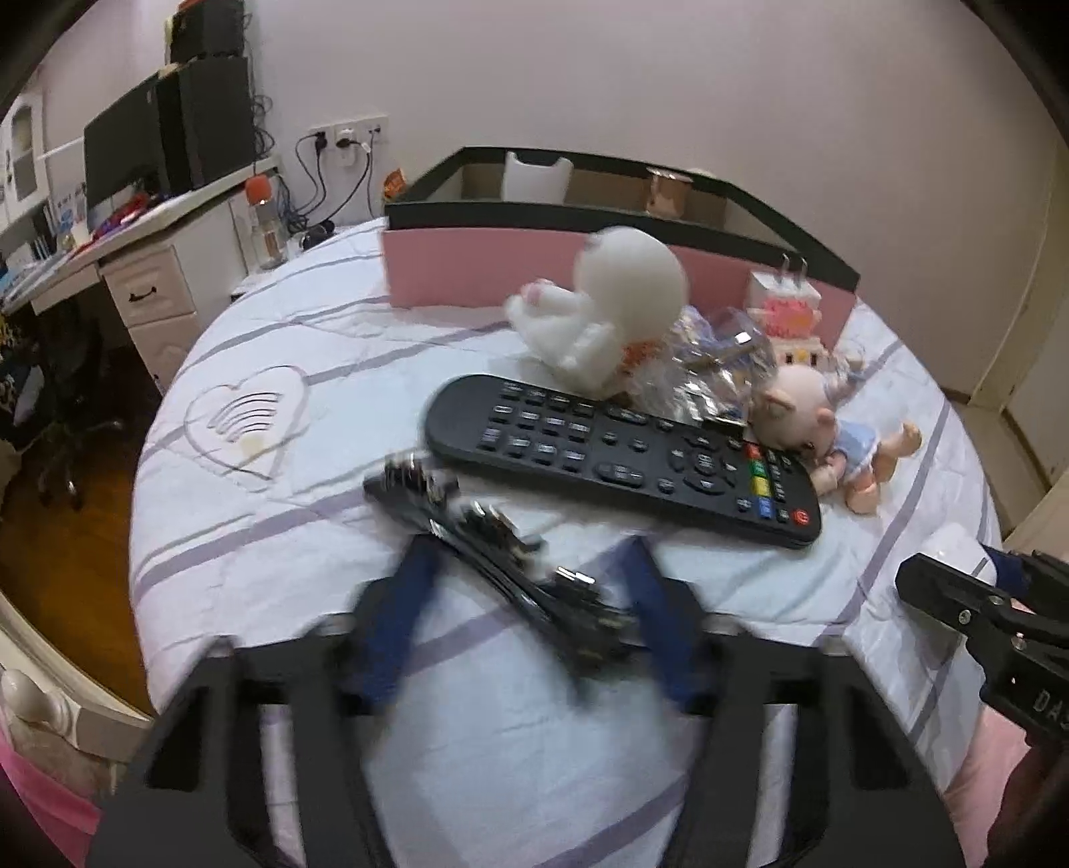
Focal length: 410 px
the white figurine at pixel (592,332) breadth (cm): 4.4
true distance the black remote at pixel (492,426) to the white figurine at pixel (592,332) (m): 0.047
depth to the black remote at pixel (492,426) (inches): 5.3
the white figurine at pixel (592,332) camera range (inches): 5.4
